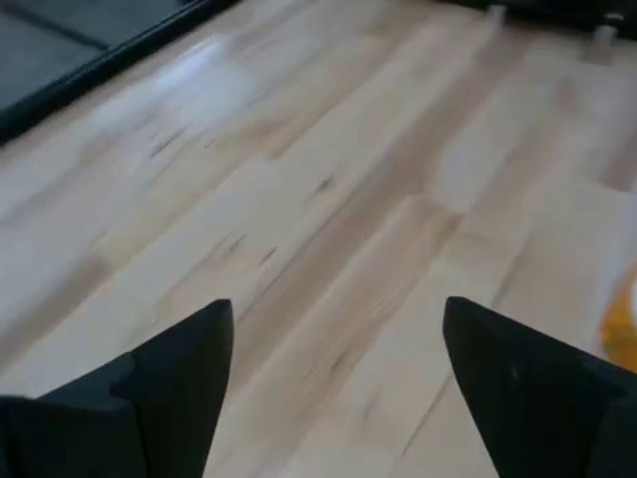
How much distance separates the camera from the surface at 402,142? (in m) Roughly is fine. 0.37 meters
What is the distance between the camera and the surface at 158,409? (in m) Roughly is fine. 0.06 meters
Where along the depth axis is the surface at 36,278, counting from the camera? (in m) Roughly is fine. 0.30 meters
